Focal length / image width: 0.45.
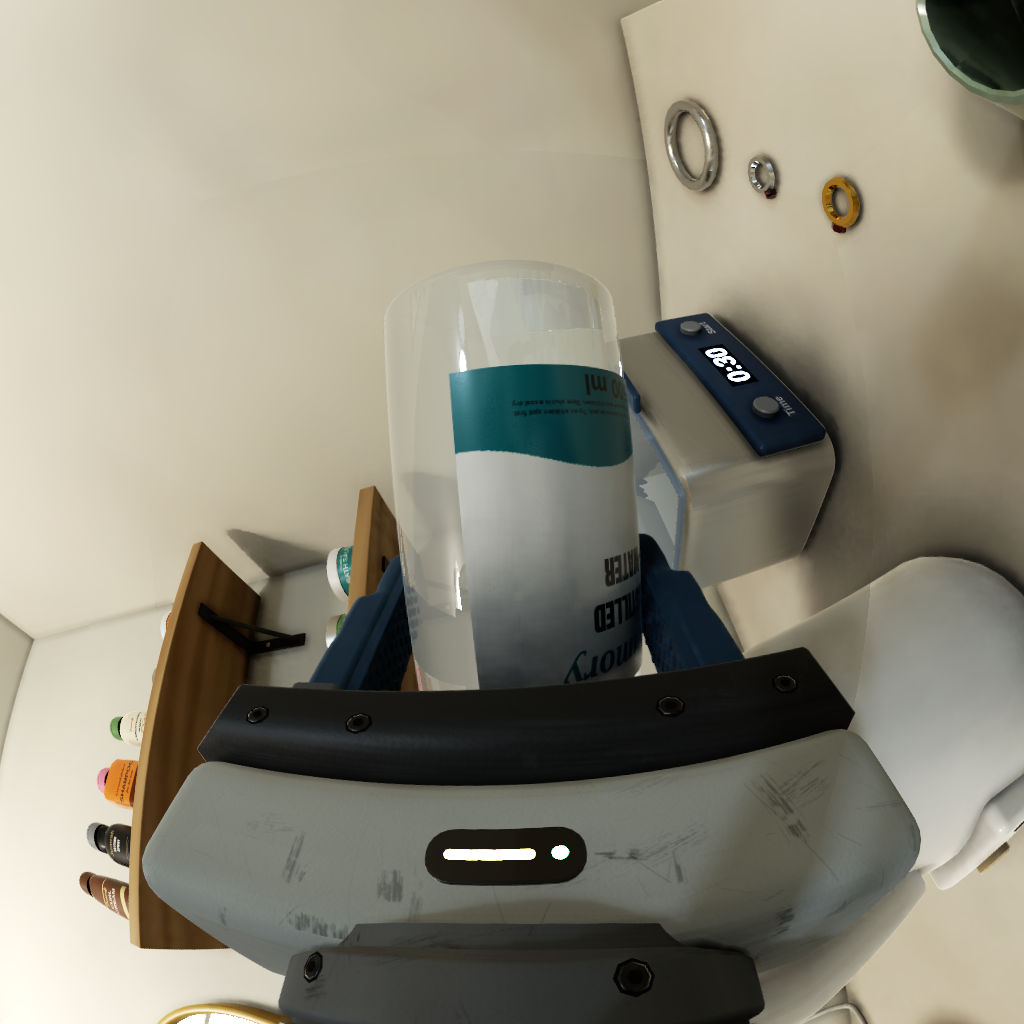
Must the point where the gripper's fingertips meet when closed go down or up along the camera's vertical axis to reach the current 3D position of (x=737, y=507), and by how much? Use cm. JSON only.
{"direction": "up", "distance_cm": 2.3}

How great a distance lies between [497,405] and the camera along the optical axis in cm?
10.2

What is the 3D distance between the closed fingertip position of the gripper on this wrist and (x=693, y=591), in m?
0.064

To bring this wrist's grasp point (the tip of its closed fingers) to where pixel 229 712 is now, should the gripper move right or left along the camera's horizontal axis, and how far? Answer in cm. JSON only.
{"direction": "left", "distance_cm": 5.7}

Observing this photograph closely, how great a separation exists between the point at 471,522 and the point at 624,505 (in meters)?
0.040

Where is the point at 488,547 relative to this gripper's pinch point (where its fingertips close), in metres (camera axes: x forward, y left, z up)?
(-0.058, 0.009, 0.012)

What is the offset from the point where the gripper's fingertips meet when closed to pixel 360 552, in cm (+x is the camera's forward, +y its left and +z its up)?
(32.1, 17.0, -2.4)

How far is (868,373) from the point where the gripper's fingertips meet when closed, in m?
0.203

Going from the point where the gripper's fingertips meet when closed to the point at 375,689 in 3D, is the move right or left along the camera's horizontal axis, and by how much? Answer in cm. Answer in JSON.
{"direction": "left", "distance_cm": 3.7}

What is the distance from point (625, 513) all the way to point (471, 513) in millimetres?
40

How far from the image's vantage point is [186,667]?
0.472 m

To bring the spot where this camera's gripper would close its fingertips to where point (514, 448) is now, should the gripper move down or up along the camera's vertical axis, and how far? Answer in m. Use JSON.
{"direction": "up", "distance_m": 0.035}

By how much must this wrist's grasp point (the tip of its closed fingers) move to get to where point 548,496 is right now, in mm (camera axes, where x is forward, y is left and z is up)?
(-59, -4, 24)

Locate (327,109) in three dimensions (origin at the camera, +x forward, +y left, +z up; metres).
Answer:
(0.272, 0.163, 0.355)

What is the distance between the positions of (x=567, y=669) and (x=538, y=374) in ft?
0.231

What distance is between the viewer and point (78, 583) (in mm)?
655

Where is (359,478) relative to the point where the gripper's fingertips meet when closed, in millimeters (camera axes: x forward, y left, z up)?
(432, 209, 65)

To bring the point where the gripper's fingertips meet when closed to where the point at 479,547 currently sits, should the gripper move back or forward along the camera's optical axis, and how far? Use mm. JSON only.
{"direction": "back", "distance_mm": 58}

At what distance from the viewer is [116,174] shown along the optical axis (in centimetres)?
24.4

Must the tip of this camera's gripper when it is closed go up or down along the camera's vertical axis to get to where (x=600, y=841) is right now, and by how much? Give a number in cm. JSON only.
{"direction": "down", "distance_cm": 1.9}
